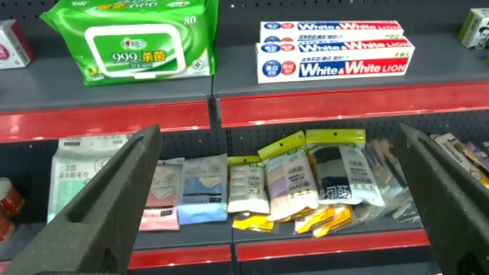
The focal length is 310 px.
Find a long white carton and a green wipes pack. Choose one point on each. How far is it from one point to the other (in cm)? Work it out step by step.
Long white carton: at (303, 61), depth ≈ 38.5 cm
Green wipes pack: at (140, 36), depth ≈ 36.5 cm
Offset in the image plane ≈ 20.1 cm
Depth offset = 38.5 - 36.5 = 2.0 cm
Distance = sqrt(offset in the image plane^2 + depth offset^2) = sqrt(20.1^2 + 2.0^2) = 20.2 cm
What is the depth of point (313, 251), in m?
0.679
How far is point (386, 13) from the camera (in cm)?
58.3
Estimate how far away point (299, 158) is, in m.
0.749
